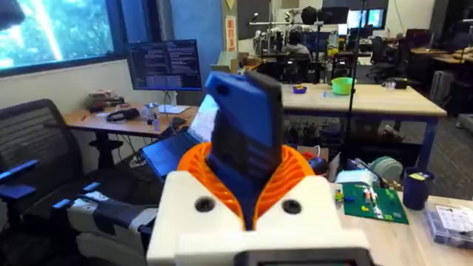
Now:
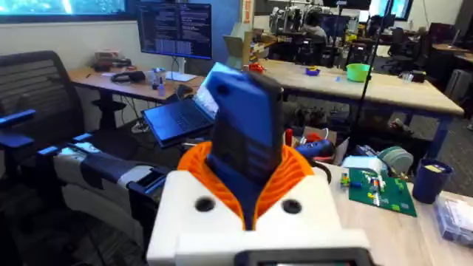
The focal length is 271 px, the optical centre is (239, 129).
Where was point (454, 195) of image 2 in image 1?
[441, 199]
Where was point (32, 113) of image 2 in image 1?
[35, 163]
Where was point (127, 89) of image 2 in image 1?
[123, 127]
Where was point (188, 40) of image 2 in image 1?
[178, 74]
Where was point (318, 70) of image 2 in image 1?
[305, 88]
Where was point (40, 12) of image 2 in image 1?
[33, 62]
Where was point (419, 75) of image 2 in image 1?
[401, 82]
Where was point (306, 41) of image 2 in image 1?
[290, 62]
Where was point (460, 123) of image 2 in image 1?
[449, 122]
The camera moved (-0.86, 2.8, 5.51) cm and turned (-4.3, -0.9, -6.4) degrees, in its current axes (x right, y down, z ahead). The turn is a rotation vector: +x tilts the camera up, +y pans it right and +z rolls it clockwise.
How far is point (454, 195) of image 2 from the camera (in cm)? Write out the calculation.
Match in image 1: (441, 199)
Lens distortion: small
Without the rotation = (441, 199) rotated by (4.3, 0.9, 6.4) degrees = (436, 200)
Disparity in x = 436 - 454 = -18 px
Pixels from centre = 436 - 239 = 197 px
Depth = (focal length × move right - pixels from centre × move ahead) / disparity = (271 × (-0.86) - 197 × 5.51) / (-18) = (-233.06 - 1085.47) / (-18) = -1318.53 / (-18) = 73.3 cm
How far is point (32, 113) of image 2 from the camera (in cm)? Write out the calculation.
Match in image 1: (35, 163)
Lens distortion: small
Without the rotation = (35, 163) rotated by (4.3, 0.9, 6.4) degrees = (41, 120)
Disparity in x = 41 - 32 = 9 px, too small to triangulate
Depth ≈ 106.4 cm
